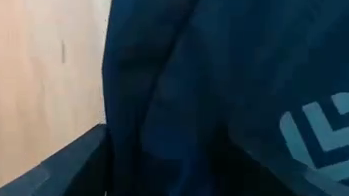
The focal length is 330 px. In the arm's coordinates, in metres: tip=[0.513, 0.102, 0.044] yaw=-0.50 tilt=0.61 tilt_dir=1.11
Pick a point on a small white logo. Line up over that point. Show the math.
Small white logo: at (332, 138)
Where the gripper would land: (165, 143)
Error right in the picture ≈ 0.057 m
Error up in the picture ≈ 0.002 m
Picture right, in the arm's axes = (cos(yaw), sin(yaw)) = (cos(-0.50), sin(-0.50)) = (0.878, -0.479)
Picture up, in the arm's axes = (-sin(yaw), cos(yaw)) = (0.479, 0.878)
Move = error right × picture right + error up × picture up = 0.057 × (0.878, -0.479) + 0.002 × (0.479, 0.878) = (0.051, -0.026) m
New position = tip + move = (0.513, 0.102) + (0.051, -0.026) = (0.564, 0.076) m
Distance to move = √(0.051² + (-0.026)²) = 0.057 m
Lined up before moving (within 0.02 m)? 0.057 ≥ 0.02, so no
